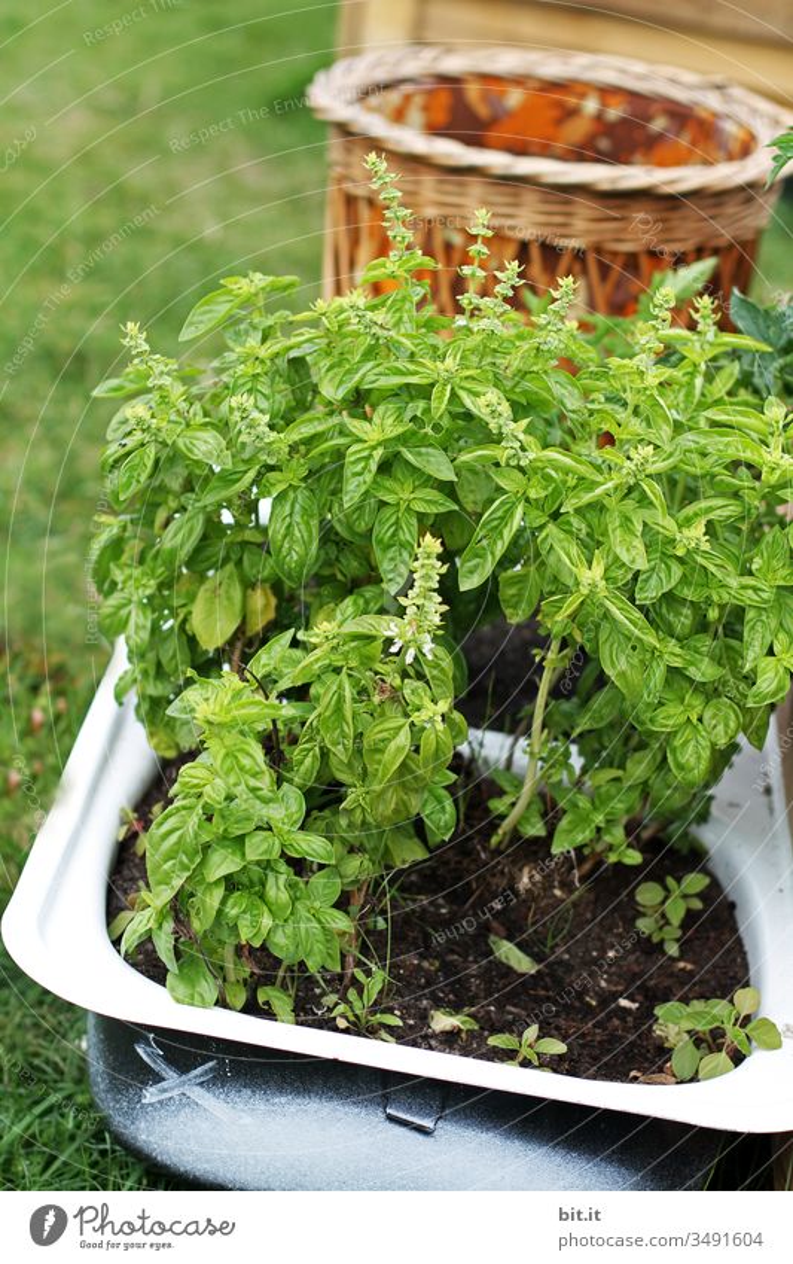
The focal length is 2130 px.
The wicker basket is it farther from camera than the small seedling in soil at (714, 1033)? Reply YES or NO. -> YES
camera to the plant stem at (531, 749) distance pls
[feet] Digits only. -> 4.7
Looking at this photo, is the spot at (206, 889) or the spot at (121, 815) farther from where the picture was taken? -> spot at (121, 815)
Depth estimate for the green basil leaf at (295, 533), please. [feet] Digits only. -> 4.3
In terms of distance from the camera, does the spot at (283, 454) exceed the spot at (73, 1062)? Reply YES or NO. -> NO
